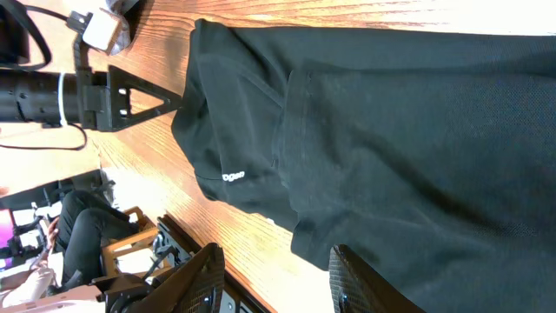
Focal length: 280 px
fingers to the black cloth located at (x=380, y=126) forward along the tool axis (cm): 14
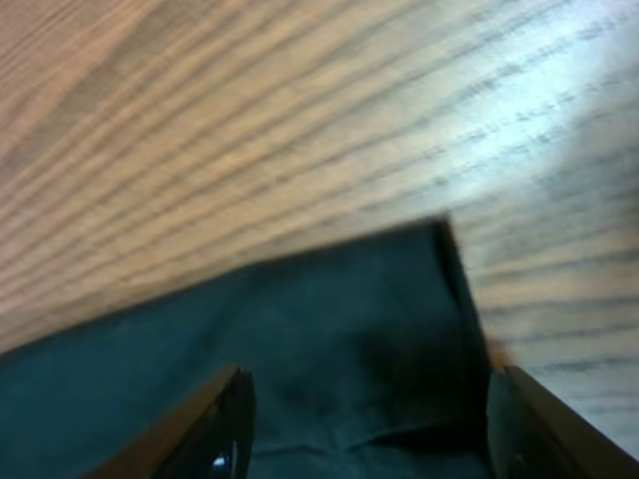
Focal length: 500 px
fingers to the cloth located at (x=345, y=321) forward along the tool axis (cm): 6
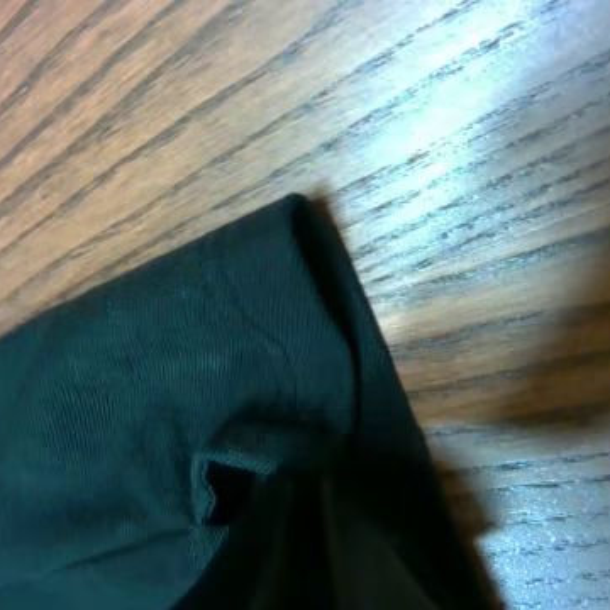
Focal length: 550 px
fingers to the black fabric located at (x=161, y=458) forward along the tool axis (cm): 3
